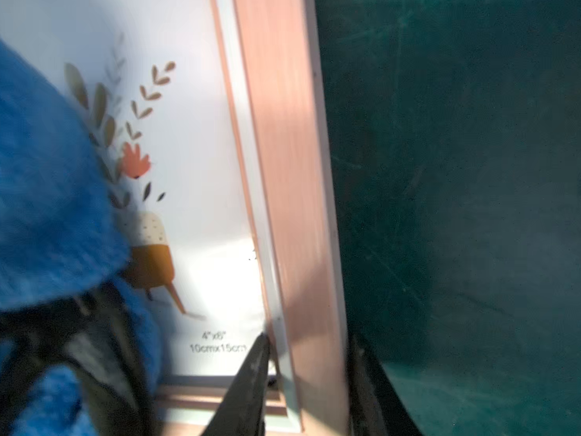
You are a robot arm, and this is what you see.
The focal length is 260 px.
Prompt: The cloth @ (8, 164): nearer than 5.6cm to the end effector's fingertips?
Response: no

